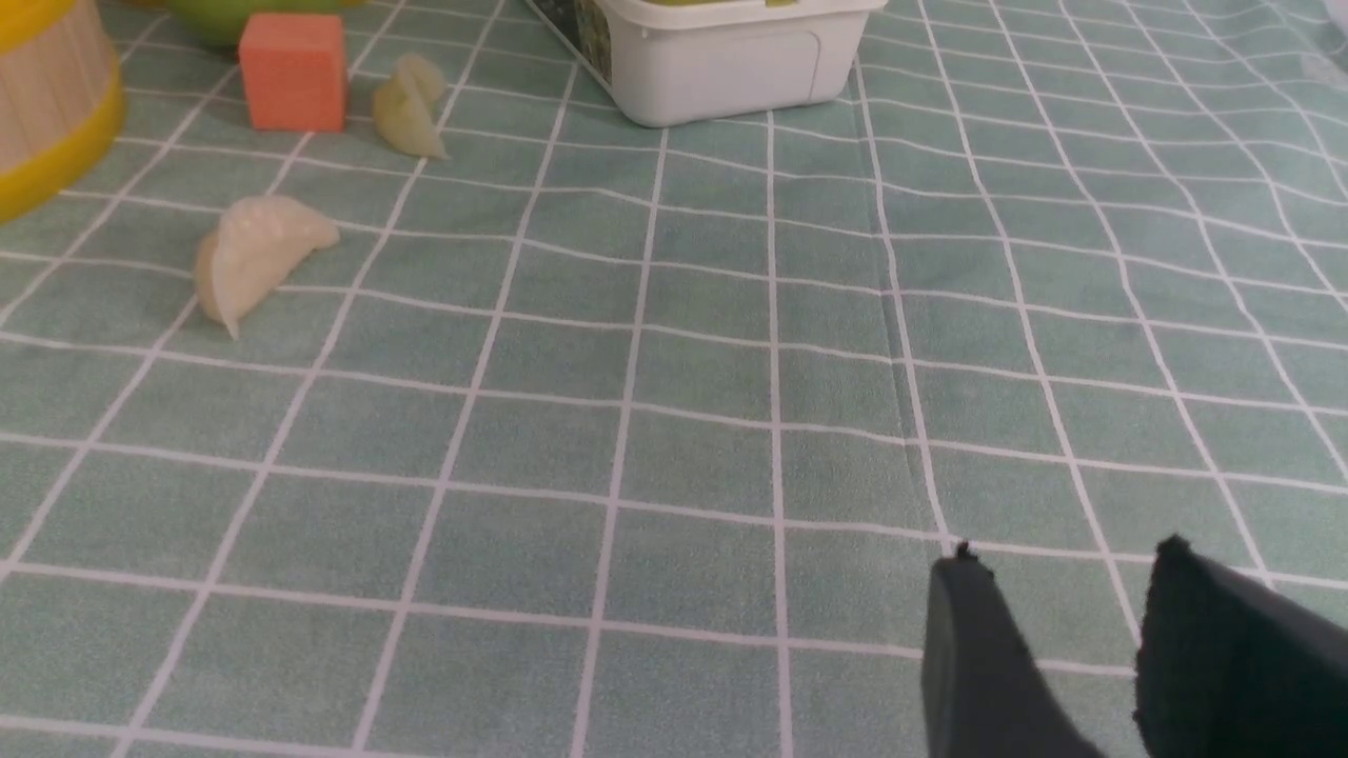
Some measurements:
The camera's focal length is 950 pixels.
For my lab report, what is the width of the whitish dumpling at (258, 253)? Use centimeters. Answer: Approximately 2.9 centimeters.
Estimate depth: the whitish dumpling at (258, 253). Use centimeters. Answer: Approximately 30.9 centimeters.
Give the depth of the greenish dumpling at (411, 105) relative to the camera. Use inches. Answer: Approximately 15.3 inches.
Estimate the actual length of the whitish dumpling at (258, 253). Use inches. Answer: Approximately 1.9 inches.
